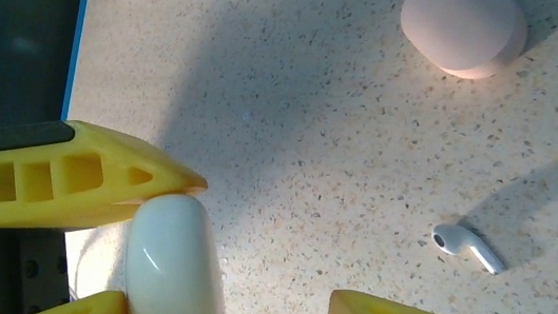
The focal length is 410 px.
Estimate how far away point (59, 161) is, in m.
0.11
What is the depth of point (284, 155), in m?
0.30
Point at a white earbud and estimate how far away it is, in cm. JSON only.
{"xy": [456, 237], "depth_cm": 19.6}
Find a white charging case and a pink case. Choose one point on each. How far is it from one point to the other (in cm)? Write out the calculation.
White charging case: at (176, 291), depth ≈ 8.5 cm
Pink case: at (463, 21), depth ≈ 18.9 cm
Difference across the image ≈ 15.1 cm
Depth difference = 18.9 - 8.5 = 10.4 cm
Distance = √(difference across the image² + depth difference²) = √(15.1² + 10.4²) = 18.3 cm
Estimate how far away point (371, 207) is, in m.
0.24
